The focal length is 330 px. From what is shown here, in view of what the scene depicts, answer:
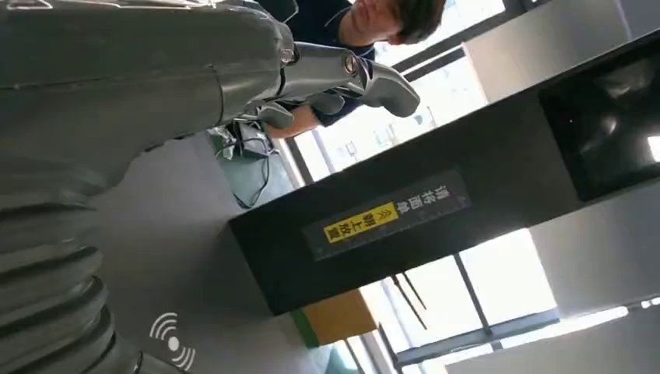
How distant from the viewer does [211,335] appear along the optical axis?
35.4 cm

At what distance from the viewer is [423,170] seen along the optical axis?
40.3 cm

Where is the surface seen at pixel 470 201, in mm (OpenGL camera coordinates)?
(161, -15, -398)

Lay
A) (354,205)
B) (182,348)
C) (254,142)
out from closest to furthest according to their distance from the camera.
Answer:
(182,348) → (354,205) → (254,142)

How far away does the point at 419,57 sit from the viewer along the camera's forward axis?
2696 millimetres

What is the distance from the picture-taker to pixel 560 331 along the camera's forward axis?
2822 millimetres

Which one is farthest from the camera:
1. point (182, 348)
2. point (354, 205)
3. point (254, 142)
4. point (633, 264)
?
point (633, 264)

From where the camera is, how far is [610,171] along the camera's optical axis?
372 millimetres

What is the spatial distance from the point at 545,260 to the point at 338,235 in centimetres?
274.4

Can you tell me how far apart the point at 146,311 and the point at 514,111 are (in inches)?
16.85

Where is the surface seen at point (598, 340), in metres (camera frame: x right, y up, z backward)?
(2.171, -1.258, -2.725)

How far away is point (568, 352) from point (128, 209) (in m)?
3.589

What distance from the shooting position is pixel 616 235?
2.424 meters

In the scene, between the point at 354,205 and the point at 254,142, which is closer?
the point at 354,205

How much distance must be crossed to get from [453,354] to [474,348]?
0.213 m

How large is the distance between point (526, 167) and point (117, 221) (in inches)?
16.92

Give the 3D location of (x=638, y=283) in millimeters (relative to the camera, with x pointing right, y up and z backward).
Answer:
(2236, -697, -2434)

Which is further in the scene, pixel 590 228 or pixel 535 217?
pixel 590 228

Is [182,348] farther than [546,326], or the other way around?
[546,326]

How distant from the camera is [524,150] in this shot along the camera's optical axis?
380 mm

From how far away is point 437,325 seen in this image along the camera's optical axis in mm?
3232

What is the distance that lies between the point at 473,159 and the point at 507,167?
1.56 inches

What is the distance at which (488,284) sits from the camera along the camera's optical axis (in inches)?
118.49
